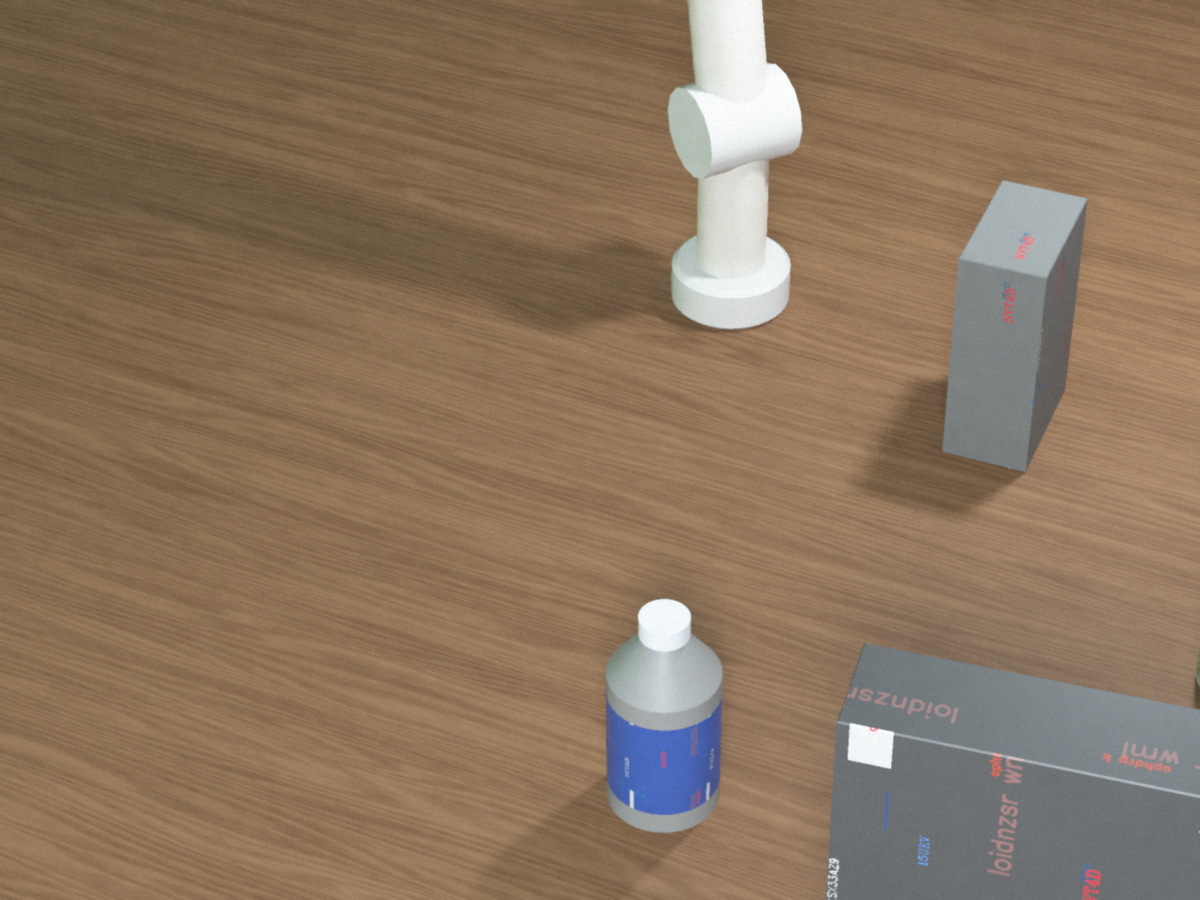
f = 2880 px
Give me the depth of the bottle at (x=663, y=723). Give it in m. 1.65 metres
What depth would a depth sensor at the camera report for the box at (x=1013, y=324)? Give it in m. 1.90 metres
Identify whichever of pixel (x=727, y=170) and pixel (x=1064, y=765) lies farther from the camera. Pixel (x=727, y=170)
Which is closer to the camera if you compare pixel (x=938, y=723) and pixel (x=1043, y=218)? Pixel (x=938, y=723)
Give me the range from the camera to pixel (x=1051, y=417). Give it in m. 2.02 metres
